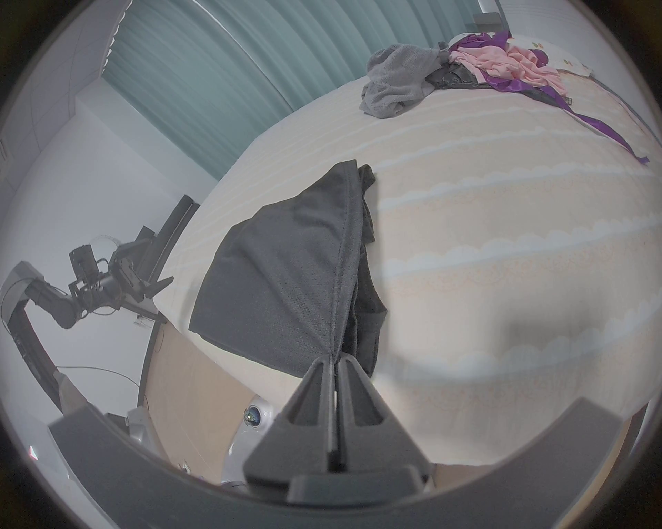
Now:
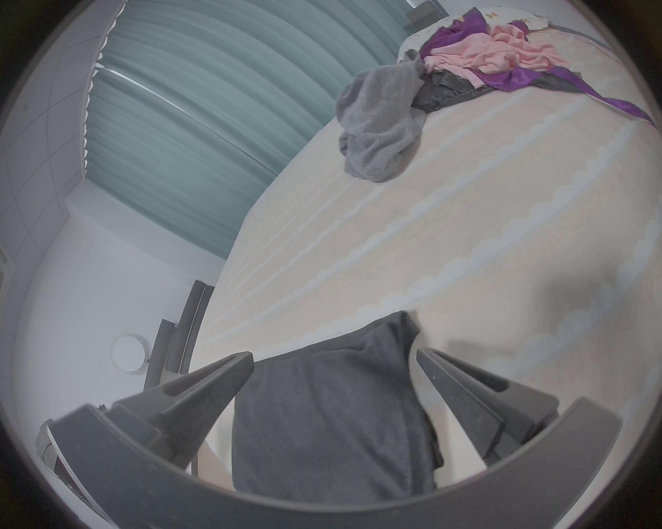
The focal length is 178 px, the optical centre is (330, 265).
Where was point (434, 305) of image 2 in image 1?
[387, 169]
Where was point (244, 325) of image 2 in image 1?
[239, 207]
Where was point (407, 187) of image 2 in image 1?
[396, 122]
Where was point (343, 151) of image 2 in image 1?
[364, 96]
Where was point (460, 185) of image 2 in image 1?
[428, 125]
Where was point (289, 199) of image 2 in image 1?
[305, 125]
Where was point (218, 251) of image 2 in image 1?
[214, 172]
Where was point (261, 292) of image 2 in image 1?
[263, 182]
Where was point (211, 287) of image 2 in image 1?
[197, 204]
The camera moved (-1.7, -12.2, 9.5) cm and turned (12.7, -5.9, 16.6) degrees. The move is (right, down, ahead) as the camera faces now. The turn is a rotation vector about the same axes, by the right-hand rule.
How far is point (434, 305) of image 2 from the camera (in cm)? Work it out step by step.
Same point in image 1: (387, 169)
Lens distortion: too large to triangulate
Depth: about 12.1 cm
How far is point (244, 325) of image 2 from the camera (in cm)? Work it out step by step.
Same point in image 1: (239, 207)
Lens distortion: too large to triangulate
Depth: about 36.6 cm
